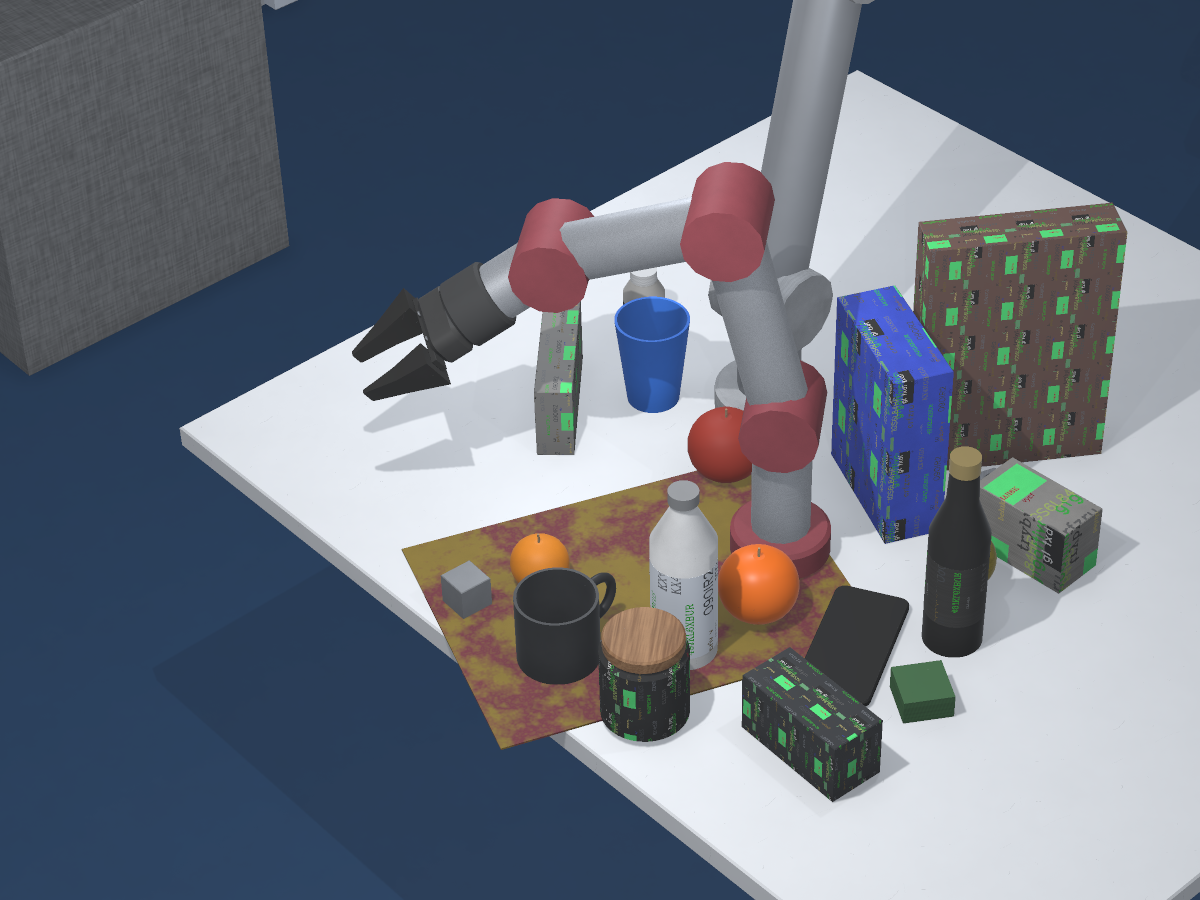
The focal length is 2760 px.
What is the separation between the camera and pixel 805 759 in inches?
101.15

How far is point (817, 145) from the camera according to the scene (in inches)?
110.32

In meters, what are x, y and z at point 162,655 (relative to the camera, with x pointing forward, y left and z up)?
(4.057, 0.642, -0.302)

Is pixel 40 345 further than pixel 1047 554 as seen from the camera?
Yes

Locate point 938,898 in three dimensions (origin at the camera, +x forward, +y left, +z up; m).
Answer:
(2.470, -0.303, -0.401)

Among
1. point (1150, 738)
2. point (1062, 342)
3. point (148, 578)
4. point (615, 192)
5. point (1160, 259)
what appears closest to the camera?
point (1150, 738)

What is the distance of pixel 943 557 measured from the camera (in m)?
2.63

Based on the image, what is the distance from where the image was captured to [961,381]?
9.363 feet

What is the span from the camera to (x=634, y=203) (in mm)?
3330

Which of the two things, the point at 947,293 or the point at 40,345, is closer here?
the point at 947,293

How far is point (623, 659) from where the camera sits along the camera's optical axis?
2564 mm

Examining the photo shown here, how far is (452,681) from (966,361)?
4.498 feet

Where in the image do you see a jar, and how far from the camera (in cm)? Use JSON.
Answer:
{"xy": [644, 674], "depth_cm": 256.9}

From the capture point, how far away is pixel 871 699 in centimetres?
266.0

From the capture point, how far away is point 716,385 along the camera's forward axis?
299.9 cm

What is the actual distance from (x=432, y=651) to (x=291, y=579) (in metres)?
0.28

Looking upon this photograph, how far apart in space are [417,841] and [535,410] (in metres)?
1.03

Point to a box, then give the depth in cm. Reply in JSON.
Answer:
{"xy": [1040, 525], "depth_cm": 274.6}

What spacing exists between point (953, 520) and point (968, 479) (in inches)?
1.97
